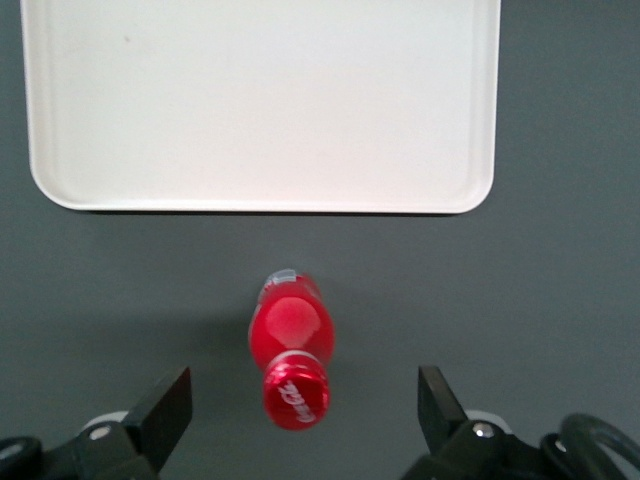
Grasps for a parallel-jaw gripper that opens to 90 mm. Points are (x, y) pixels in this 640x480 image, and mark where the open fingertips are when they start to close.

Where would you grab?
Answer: [[241, 377], [343, 362]]

